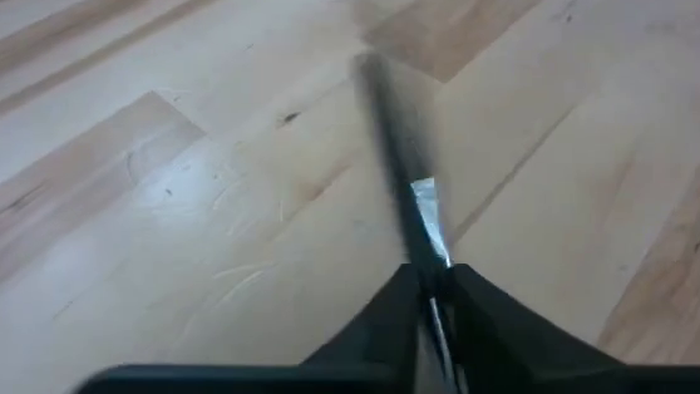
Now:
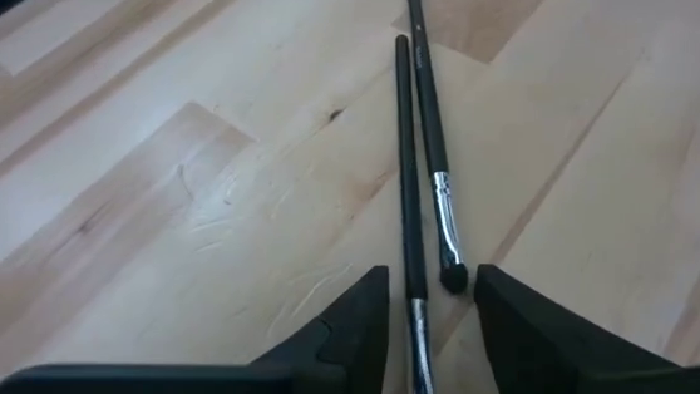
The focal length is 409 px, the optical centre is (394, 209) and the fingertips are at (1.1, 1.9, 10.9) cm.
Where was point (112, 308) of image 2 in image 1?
[31, 284]
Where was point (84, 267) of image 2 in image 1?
[10, 243]
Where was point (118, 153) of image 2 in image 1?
[67, 134]
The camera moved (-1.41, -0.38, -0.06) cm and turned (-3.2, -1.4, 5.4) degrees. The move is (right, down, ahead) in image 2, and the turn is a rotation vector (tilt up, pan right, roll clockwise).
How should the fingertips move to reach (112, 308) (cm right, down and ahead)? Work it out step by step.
Match in image 1: (31, 284)
Lens distortion: small
Corrected for the turn = (31, 284) rotated by (3.2, 1.4, -5.4) degrees = (59, 292)
Shift in x = 59 - 112 = -53 px
Pixels from centre = 59 - 394 = -335 px
Depth = (focal length · move right - pixels from centre · move ahead) / shift = (409 · (-1.41) - (-335) · (-0.06)) / (-53) = (-576.69 - 20.1) / (-53) = -596.79 / (-53) = 11.3 cm
Right of the camera = (x - centre x) · depth / focal length = (112 - 394) · 11.3 / 409 = -7.8 cm
Down from the camera = (y - centre y) · depth / focal length = (308 - 209) · 11.3 / 409 = 2.7 cm
Offset = (right, down, depth) - fingertips = (-7.8, 2.7, 11.3) - (1.1, 1.9, 10.9) = (-8.9, 0.8, 0.4) cm
If I closed now, would that point be between the fingertips? no
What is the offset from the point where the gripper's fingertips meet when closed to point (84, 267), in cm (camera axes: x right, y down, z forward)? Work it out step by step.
Match in image 1: (10, 243)
Lens distortion: small
Corrected for the turn = (10, 243) rotated by (3.2, 1.4, -5.4) degrees = (34, 254)
Shift in x = 34 - 84 = -50 px
Pixels from centre = 34 - 394 = -360 px
Depth = (focal length · move right - pixels from centre · move ahead) / shift = (409 · (-1.41) - (-360) · (-0.06)) / (-50) = (-576.69 - 21.6) / (-50) = -598.29 / (-50) = 12.0 cm
Right of the camera = (x - centre x) · depth / focal length = (84 - 394) · 12.0 / 409 = -9.1 cm
Down from the camera = (y - centre y) · depth / focal length = (267 - 209) · 12.0 / 409 = 1.7 cm
Offset = (right, down, depth) - fingertips = (-9.1, 1.7, 12.0) - (1.1, 1.9, 10.9) = (-10.2, -0.2, 1.1) cm
If I closed now, would that point be between the fingertips? no
